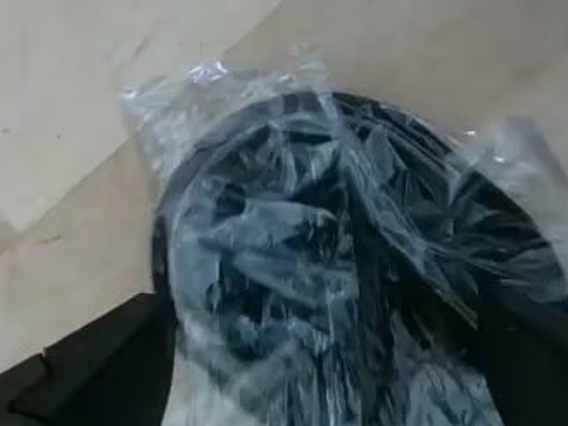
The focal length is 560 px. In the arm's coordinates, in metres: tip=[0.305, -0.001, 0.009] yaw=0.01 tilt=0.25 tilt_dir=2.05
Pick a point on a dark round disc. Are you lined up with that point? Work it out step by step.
Dark round disc: at (354, 295)
Where the gripper would land: (324, 302)
Error right in the picture ≈ 0.006 m
Error up in the picture ≈ 0.002 m
Picture right, in the arm's axes = (cos(yaw), sin(yaw)) = (cos(0.01), sin(0.01)) = (1.000, 0.010)
Picture up, in the arm's axes = (-sin(yaw), cos(yaw)) = (-0.010, 1.000)
Move = error right * picture right + error up * picture up = 0.006 * (1.000, 0.010) + 0.002 * (-0.010, 1.000) = (0.006, 0.002) m
Target = tip + move = (0.305, -0.001) + (0.006, 0.002) = (0.311, 0.001) m
Length of the move = sqrt(0.006^2 + 0.002^2) = 0.006 m
Lined up (within 0.02 m)? 0.006 < 0.02, so yes
